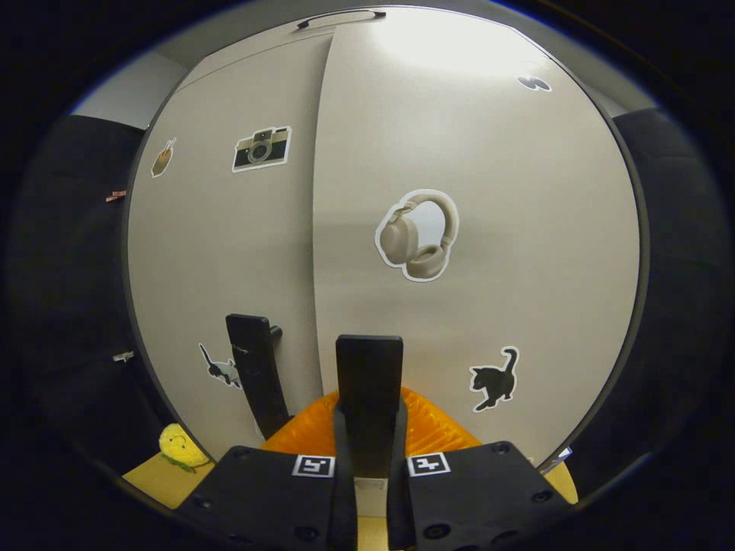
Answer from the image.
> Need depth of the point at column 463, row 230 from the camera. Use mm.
124 millimetres.
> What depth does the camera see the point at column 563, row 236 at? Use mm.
114 millimetres.
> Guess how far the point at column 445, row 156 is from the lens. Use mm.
120 millimetres.
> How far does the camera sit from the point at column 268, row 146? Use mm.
144 millimetres.
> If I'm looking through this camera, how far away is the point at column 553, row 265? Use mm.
117 millimetres.
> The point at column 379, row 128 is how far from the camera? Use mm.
123 millimetres.
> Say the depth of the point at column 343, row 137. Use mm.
127 millimetres.
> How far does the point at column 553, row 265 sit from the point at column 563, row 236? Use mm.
22 millimetres.
